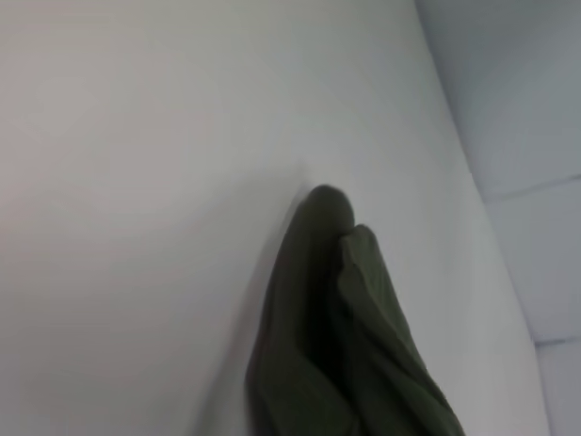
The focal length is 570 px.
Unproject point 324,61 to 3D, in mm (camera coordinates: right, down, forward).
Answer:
(24, -112, 412)

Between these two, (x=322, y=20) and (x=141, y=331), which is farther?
(x=322, y=20)

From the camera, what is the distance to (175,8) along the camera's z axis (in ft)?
0.794

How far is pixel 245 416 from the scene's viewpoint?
21.0 centimetres

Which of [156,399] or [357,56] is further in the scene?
[357,56]

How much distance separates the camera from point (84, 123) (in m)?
0.175

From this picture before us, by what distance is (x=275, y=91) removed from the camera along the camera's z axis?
0.317 m

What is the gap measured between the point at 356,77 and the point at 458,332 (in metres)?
0.271

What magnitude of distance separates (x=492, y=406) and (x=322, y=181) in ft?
1.345

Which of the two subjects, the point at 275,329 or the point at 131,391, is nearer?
the point at 131,391

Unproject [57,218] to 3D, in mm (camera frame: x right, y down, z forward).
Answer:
(-63, 0, 156)

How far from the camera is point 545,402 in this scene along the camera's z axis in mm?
1085

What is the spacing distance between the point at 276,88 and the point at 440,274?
321 millimetres

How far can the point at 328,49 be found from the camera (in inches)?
16.84

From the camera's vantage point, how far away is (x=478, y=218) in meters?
0.913

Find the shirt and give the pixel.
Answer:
[338,332]

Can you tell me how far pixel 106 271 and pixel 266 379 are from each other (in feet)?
0.291

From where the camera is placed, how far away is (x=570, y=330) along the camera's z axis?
1.152m
